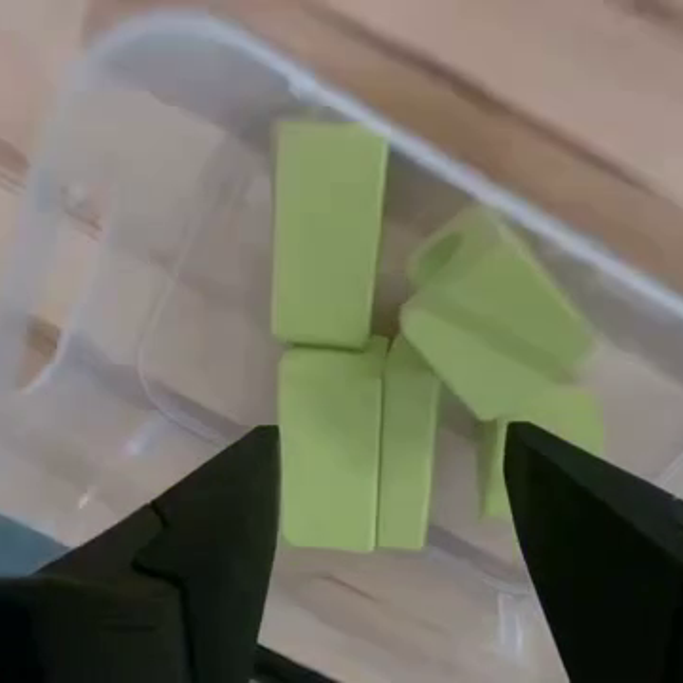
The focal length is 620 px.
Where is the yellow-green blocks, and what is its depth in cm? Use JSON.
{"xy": [331, 226], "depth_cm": 16.9}
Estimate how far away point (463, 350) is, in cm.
12.9
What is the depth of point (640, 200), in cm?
17.4
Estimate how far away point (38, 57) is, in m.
0.180
